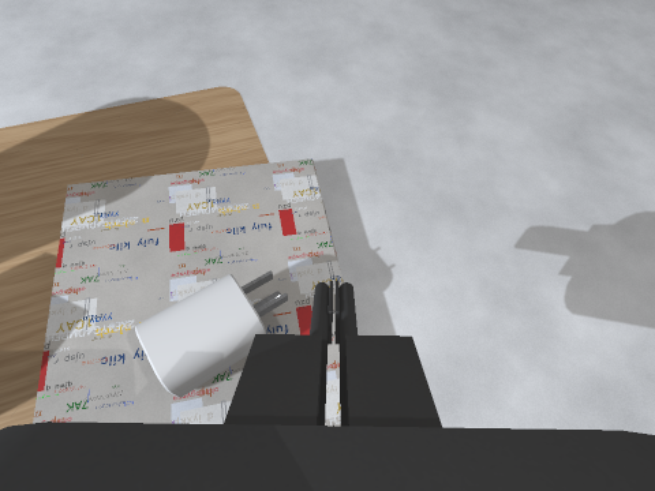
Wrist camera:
Give the depth of the plug @ column 205, row 333 relative to the camera. Roughly is fine.

approximately 0.15 meters

Which is the more distant of the spot at pixel column 251, row 72 and the book @ column 165, row 261?

the spot at pixel column 251, row 72

Hey, which is nearer the camera, the spot at pixel column 285, row 66 or the spot at pixel column 526, row 398?

the spot at pixel column 526, row 398

Verify: the spot at pixel column 70, row 353 has smaller depth from the camera than the spot at pixel column 354, row 278. Write 1 for yes and 0 for no.

1

